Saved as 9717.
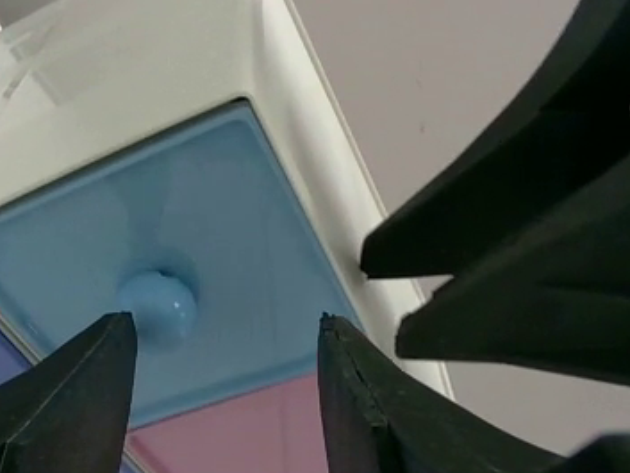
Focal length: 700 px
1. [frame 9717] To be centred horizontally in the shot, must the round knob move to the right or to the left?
right
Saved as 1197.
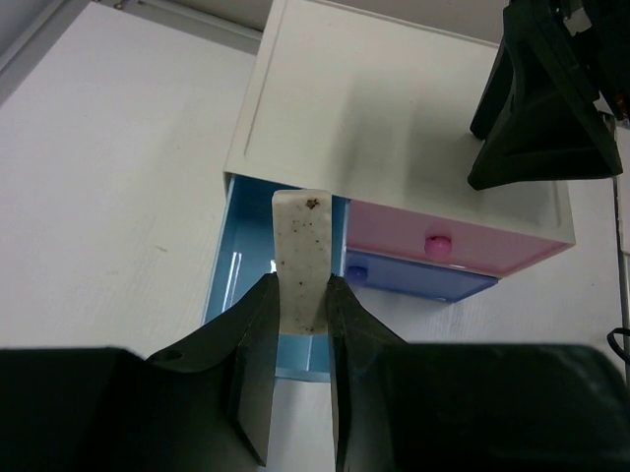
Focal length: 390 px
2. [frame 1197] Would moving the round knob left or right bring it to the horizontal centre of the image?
left
